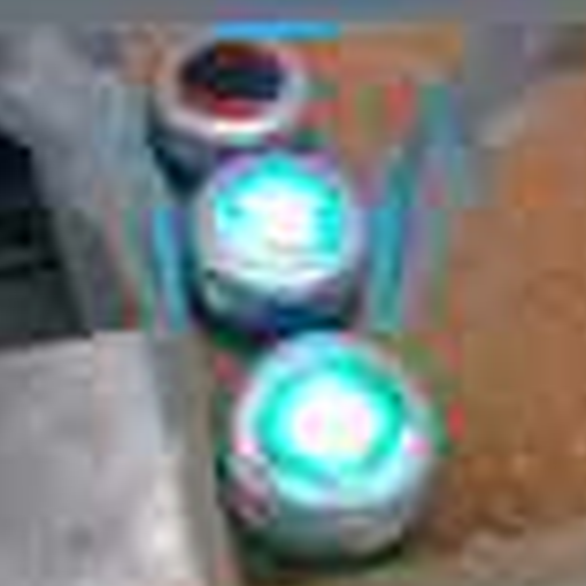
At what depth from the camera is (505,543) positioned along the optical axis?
0.263 metres

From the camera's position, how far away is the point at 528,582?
14.04 inches

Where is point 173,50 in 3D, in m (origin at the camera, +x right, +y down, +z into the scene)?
(-0.048, -0.099, 0.330)

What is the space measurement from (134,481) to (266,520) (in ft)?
1.650

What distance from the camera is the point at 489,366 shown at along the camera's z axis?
0.967ft

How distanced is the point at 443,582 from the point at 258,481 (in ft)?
0.304

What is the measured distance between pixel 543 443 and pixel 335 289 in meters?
0.089

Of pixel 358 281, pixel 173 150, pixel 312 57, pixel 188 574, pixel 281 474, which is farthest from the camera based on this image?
pixel 188 574

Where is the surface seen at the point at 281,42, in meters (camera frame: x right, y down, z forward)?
(-0.006, -0.121, 0.389)

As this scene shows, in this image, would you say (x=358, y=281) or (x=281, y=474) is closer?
(x=281, y=474)

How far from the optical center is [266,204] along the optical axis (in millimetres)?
278

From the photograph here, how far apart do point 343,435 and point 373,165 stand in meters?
0.149

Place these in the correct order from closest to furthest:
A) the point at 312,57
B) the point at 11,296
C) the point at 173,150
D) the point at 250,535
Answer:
the point at 250,535 < the point at 173,150 < the point at 312,57 < the point at 11,296

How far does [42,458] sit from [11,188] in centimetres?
114.8

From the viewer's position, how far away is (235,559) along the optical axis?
0.831 feet

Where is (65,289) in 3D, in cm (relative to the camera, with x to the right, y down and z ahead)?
(-46.4, -0.8, 166.7)

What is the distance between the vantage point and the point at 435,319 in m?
0.305

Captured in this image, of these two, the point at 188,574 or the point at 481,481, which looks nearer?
the point at 481,481

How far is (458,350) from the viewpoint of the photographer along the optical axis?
29.8 centimetres

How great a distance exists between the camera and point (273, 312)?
0.275m

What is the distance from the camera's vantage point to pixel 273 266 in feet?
0.884

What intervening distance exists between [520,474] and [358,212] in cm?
10.4

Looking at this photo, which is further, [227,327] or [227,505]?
[227,327]
